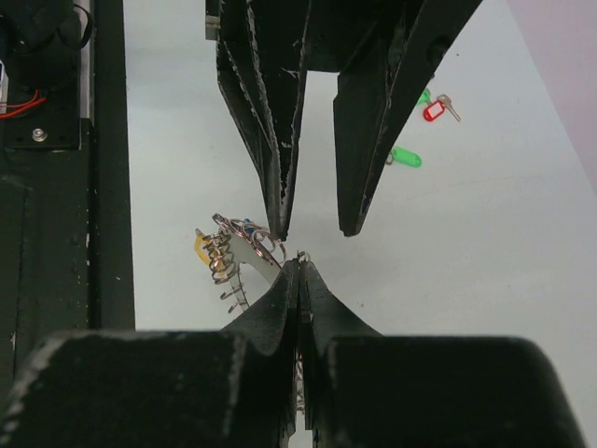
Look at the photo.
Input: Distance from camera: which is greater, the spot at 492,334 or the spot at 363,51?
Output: the spot at 492,334
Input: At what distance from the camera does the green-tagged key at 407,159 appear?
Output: 51.8 centimetres
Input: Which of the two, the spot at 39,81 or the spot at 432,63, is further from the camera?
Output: the spot at 39,81
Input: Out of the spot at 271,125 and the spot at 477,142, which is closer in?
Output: the spot at 271,125
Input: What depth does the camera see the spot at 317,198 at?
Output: 46.6 centimetres
